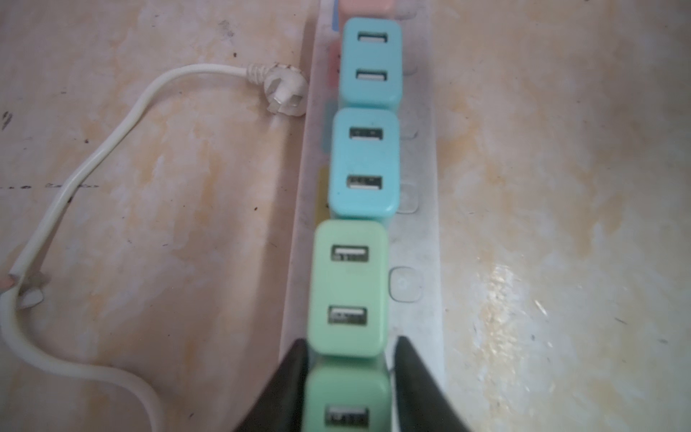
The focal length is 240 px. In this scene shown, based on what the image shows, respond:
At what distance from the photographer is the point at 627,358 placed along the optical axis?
0.435ft

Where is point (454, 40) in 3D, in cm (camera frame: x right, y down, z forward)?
(8.2, -12.9, 19.3)

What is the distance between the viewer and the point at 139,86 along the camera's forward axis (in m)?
0.199

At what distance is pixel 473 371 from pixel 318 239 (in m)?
0.121

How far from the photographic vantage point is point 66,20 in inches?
8.78

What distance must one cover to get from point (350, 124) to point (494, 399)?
15.3 centimetres

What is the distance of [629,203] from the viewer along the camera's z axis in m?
0.153

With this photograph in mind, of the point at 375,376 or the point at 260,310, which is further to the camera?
the point at 260,310

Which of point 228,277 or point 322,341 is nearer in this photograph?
point 322,341

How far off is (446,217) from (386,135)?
0.290 feet

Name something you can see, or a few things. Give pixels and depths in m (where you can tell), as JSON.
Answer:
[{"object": "pink plug", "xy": [364, 5]}, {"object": "strip", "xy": [422, 239], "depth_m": 0.126}]

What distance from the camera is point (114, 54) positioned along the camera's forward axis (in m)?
0.209

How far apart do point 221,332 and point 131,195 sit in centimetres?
11.5

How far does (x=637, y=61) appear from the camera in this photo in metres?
0.179

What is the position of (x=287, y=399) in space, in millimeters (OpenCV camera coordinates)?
(-17, 47, 65)

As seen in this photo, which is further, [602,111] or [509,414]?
[602,111]

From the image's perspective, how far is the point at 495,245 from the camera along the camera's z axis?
0.152 metres

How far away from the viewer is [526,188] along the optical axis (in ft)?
0.524
